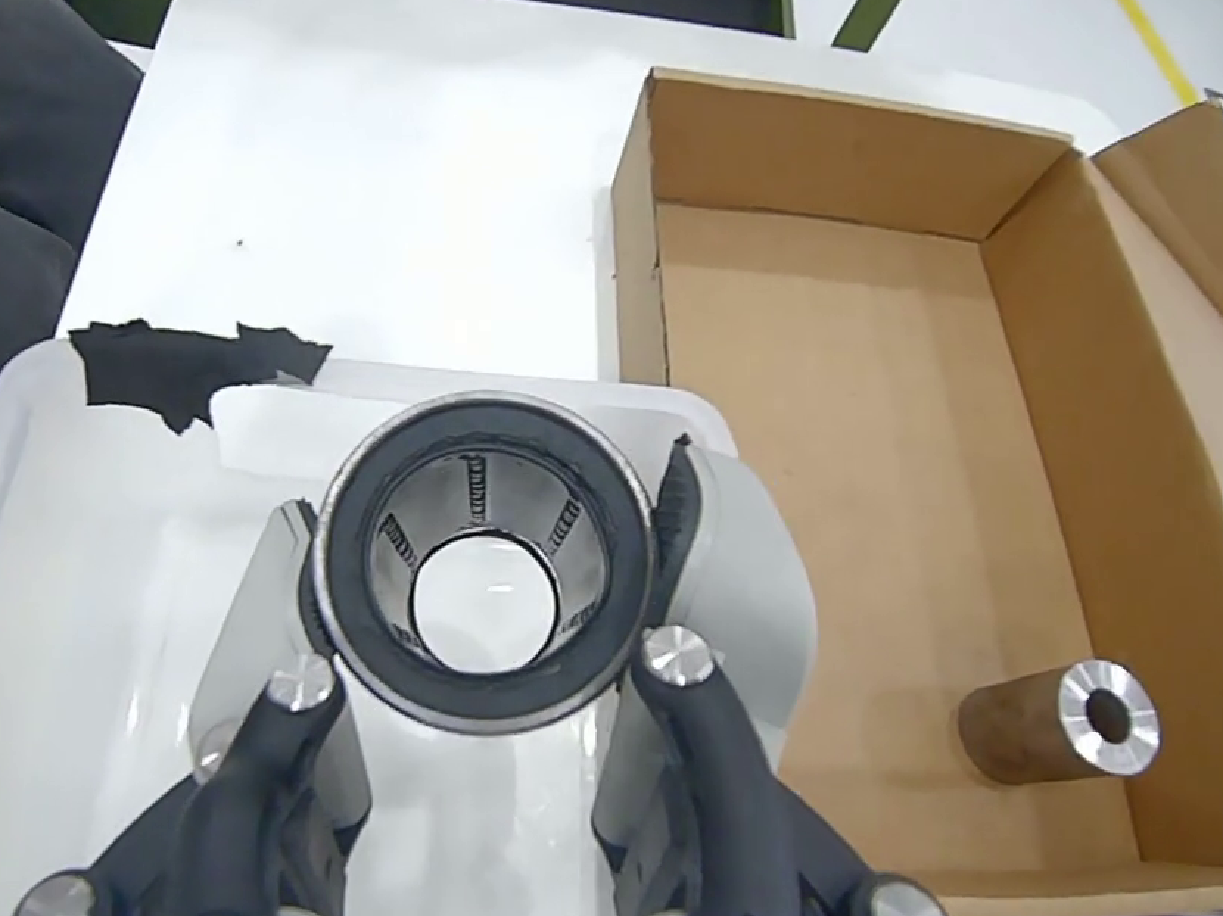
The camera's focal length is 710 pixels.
Prompt: Up or down in the image: which way must the metal cylinder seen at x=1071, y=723 move to reach the cardboard box seen at x=1032, y=393?
Response: up

Prompt: Thinking about the cardboard box seen at x=1032, y=393, would the metal cylinder need to go farther away from the camera or closer to the camera to end up in the same spot?
Response: farther

Prompt: Would a finger opening of 0.07 metres be wide enough for the metal cylinder? Reply YES or NO.
Response: YES.

Prompt: Is it left or right that the metal cylinder needs to move in order to be horizontally centred in the image?
Response: left

Prompt: Centring the cardboard box seen at x=1032, y=393 horizontally in the frame: does it need to travel right or left?
Response: left

